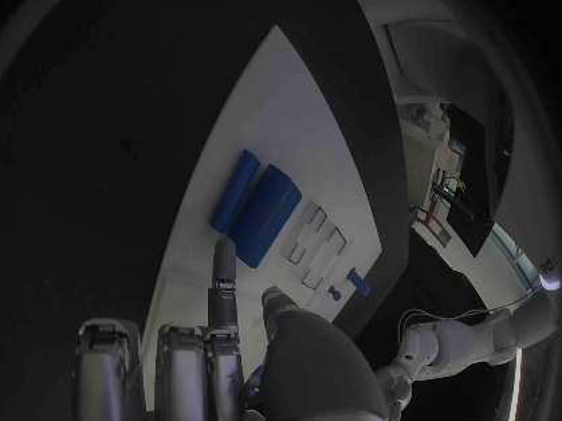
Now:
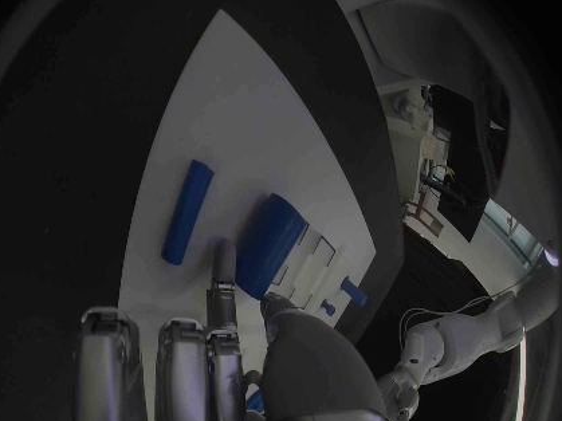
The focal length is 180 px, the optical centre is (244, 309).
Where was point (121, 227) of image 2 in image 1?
[176, 195]
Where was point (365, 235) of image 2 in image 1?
[373, 232]
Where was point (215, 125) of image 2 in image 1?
[261, 123]
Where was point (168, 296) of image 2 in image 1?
[206, 261]
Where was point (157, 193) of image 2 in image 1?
[210, 172]
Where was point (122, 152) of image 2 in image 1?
[185, 131]
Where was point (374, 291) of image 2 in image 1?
[378, 287]
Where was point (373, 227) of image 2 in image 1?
[381, 226]
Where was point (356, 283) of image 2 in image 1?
[361, 275]
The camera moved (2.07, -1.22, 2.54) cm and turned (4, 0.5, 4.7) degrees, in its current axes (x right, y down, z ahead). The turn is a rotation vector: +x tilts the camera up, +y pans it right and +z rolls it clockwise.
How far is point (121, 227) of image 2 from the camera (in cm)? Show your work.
Match in image 1: (176, 195)
Lens distortion: too large to triangulate
Estimated depth: about 8.9 cm
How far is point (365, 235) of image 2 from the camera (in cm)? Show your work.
Match in image 1: (373, 232)
Lens distortion: too large to triangulate
Estimated depth: about 24.6 cm
